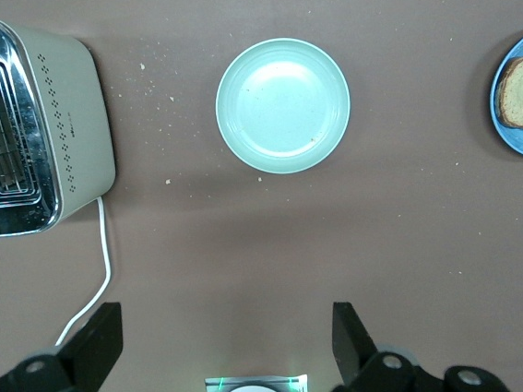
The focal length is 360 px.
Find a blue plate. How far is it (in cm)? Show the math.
Location: (281, 103)
Endpoints: (216, 106), (349, 106)
Size in the image = 349 − 216 = 133 px
Physical size ≈ 19.8 cm
Depth = focal length × physical size ÷ size in the image = 360 × 19.8 ÷ 133 = 53.6 cm
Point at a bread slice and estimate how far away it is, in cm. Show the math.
Location: (519, 92)
Endpoints: (519, 57), (519, 127)
Size in the image = 127 − 57 = 70 px
Physical size ≈ 9.8 cm
Depth = focal length × physical size ÷ size in the image = 360 × 9.8 ÷ 70 = 50.4 cm
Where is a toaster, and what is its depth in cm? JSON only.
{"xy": [28, 85], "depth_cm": 38.4}
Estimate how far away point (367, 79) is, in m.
0.536
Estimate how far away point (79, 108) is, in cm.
47.3
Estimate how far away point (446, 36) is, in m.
0.517
